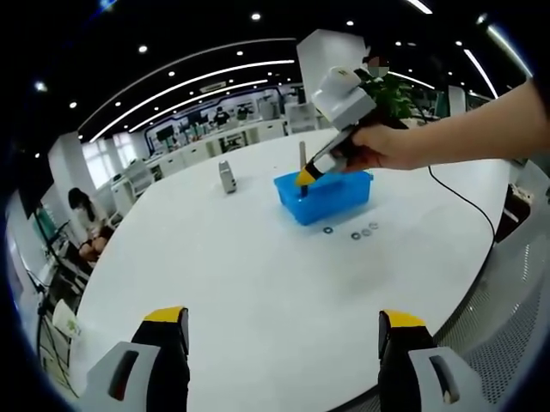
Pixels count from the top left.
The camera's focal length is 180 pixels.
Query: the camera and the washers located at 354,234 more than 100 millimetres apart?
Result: Yes
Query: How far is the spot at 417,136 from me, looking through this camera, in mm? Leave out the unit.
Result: 152
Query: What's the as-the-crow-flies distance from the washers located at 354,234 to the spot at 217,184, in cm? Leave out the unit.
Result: 46.4
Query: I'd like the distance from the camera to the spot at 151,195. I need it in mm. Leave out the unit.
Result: 686
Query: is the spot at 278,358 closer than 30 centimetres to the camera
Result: Yes
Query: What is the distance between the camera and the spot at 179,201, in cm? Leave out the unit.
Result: 52.2
